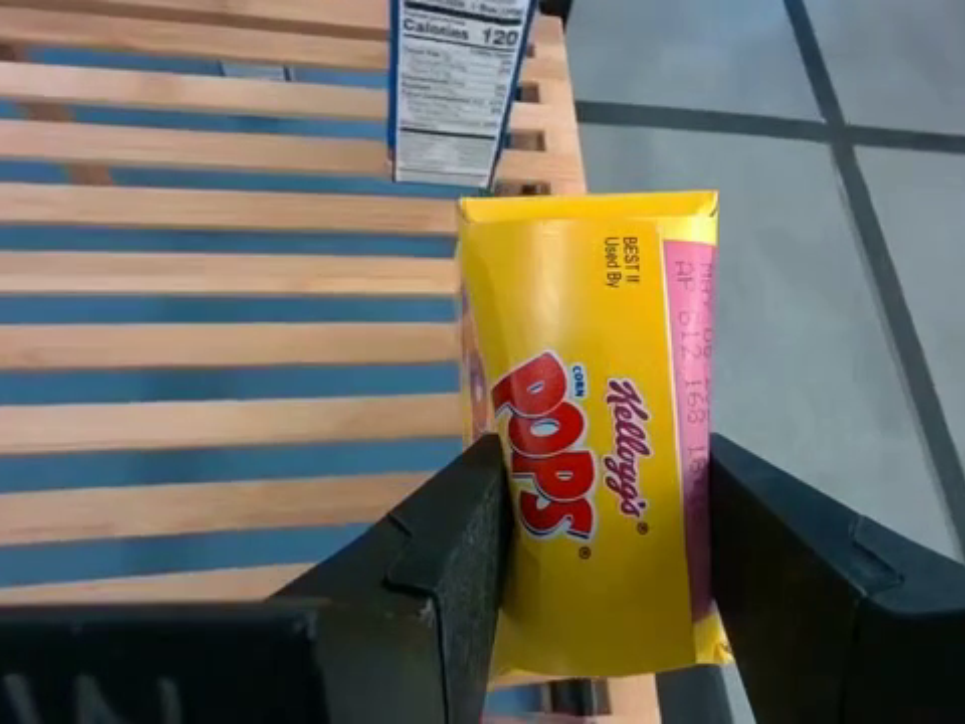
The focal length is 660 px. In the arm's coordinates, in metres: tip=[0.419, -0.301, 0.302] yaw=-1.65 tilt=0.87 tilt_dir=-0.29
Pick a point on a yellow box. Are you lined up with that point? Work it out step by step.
Yellow box: at (588, 421)
Where the gripper would land if lowered vertically: (618, 470)
Error right in the image ≈ -0.010 m
Error up in the image ≈ 0.000 m
Image right, in the arm's axes = (cos(yaw), sin(yaw)) = (cos(-1.65), sin(-1.65)) = (-0.079, -0.997)
Image up, in the arm's axes = (-sin(yaw), cos(yaw)) = (0.997, -0.079)
Move = error right × image right + error up × image up = -0.010 × (-0.079, -0.997) + 0.000 × (0.997, -0.079) = (0.001, 0.010) m
Goal = tip + move = (0.419, -0.301) + (0.001, 0.010) = (0.420, -0.291) m
Distance to move = √(0.001² + 0.010²) = 0.010 m
Lined up (within 0.02 m)? 0.010 < 0.02, so yes
